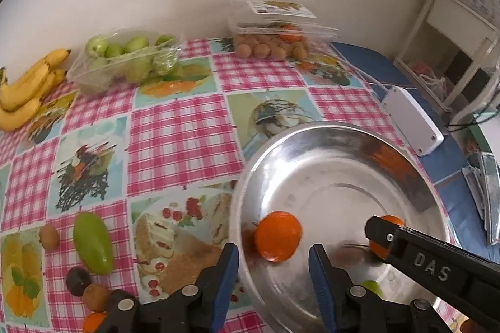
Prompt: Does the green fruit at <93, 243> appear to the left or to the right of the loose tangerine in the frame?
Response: left

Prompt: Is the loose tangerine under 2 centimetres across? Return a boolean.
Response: false

